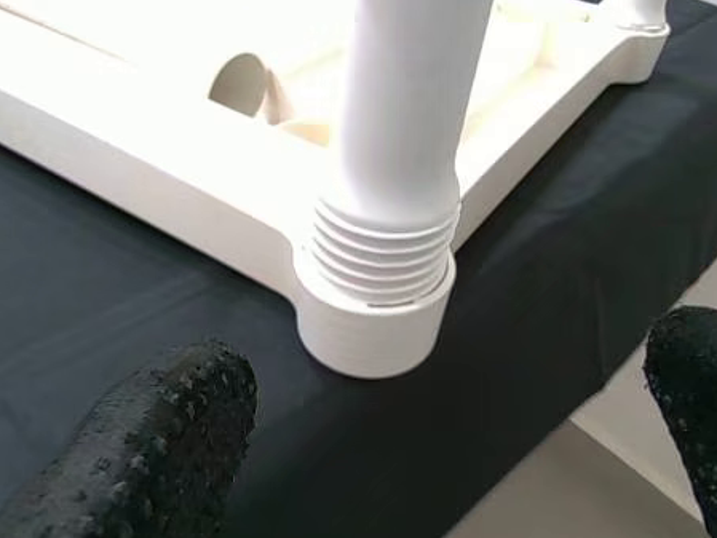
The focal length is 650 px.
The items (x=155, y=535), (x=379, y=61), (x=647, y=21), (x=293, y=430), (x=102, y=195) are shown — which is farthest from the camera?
(x=647, y=21)

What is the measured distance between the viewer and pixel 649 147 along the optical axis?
1.187 ft

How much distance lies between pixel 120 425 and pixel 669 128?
15.35 inches

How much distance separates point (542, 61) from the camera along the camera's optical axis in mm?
365

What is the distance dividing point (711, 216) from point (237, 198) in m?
0.338

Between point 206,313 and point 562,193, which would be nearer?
point 206,313

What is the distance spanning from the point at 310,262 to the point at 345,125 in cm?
5.4

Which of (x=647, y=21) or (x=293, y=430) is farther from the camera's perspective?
(x=647, y=21)

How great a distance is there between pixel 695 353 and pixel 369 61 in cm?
10.6

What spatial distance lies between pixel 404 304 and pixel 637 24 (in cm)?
29.1

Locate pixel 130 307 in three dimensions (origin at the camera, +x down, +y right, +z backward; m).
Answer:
(0.014, -0.079, -0.232)

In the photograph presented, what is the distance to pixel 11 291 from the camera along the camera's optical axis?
236 mm

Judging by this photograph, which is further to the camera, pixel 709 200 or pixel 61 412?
pixel 709 200

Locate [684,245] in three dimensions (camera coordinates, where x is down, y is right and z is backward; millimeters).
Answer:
(-15, 206, -398)

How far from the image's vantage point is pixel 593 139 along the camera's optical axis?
0.361 m

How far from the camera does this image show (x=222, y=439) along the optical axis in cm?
8.9

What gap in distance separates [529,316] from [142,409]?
229 millimetres

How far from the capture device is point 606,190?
321 mm

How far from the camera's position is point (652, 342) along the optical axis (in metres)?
0.096

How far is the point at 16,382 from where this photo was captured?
204 mm

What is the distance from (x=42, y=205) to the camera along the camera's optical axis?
277 millimetres

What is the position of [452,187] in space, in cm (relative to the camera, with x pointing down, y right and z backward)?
(-2.3, 2.7, -18.8)

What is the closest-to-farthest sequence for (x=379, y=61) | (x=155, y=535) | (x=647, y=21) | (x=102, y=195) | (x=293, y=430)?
(x=155, y=535)
(x=379, y=61)
(x=293, y=430)
(x=102, y=195)
(x=647, y=21)
